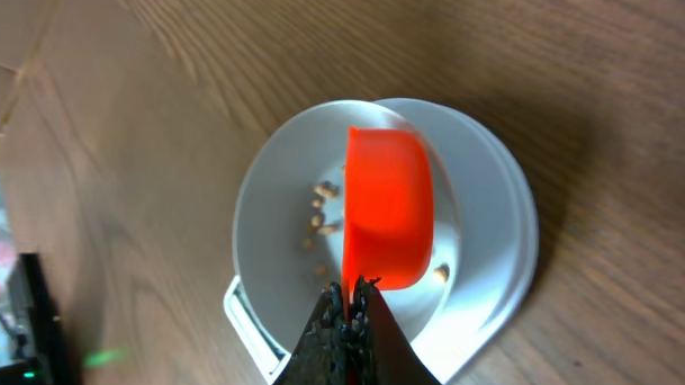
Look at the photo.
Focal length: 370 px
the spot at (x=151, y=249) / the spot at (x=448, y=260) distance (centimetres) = 33
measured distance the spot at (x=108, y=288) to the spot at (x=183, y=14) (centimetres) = 33
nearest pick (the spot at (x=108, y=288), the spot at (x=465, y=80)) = spot at (x=465, y=80)
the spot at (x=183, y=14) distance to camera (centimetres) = 41
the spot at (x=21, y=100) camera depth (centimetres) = 68
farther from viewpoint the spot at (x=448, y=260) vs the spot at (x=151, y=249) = spot at (x=151, y=249)
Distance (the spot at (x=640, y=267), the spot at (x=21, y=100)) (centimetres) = 93
